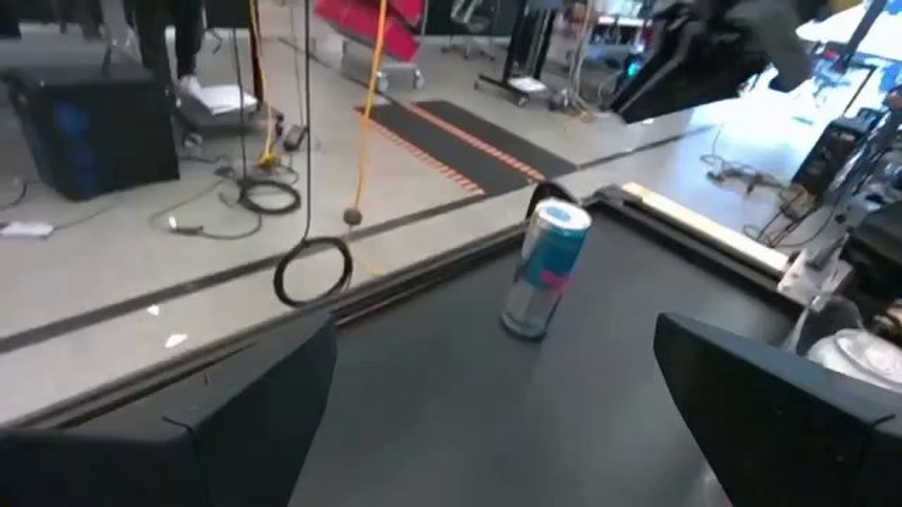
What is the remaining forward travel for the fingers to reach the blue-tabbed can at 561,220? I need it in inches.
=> 12.0 in
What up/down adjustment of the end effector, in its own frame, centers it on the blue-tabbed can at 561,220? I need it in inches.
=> down: 2.1 in
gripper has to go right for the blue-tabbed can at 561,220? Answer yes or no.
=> yes
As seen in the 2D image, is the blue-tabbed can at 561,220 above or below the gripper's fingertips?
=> above
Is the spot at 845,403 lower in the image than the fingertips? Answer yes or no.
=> yes
